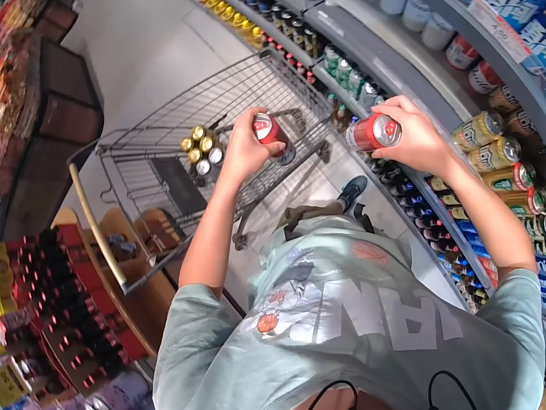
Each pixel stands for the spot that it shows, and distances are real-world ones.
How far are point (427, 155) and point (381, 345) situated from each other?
0.26m

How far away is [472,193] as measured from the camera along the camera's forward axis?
0.929 feet

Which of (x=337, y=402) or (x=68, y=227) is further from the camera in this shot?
(x=68, y=227)

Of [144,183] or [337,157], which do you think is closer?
[144,183]

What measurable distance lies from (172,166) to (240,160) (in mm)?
657

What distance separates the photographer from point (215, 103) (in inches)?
37.74

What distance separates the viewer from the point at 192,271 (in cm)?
40.6

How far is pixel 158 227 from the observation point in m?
1.37

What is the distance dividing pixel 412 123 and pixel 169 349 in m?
0.45

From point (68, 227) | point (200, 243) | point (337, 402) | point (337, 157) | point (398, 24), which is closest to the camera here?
point (337, 402)

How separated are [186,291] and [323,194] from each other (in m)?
1.18

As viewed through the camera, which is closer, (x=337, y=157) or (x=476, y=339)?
(x=476, y=339)

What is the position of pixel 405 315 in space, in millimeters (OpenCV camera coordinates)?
(150, 128, 249)

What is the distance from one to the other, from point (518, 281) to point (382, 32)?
64.7 cm

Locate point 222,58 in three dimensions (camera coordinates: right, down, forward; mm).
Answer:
(-377, -1002, 1545)

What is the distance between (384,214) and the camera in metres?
1.35

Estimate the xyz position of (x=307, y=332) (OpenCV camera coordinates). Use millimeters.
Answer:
(33, 132, 241)

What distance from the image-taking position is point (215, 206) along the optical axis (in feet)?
1.33

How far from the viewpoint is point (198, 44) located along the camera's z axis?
5.386 feet

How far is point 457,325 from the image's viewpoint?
21.7 cm

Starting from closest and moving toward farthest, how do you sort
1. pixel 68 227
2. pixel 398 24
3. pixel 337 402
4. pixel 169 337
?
pixel 337 402
pixel 169 337
pixel 398 24
pixel 68 227

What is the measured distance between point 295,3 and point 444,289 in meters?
1.64

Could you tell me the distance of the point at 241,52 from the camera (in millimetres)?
1460
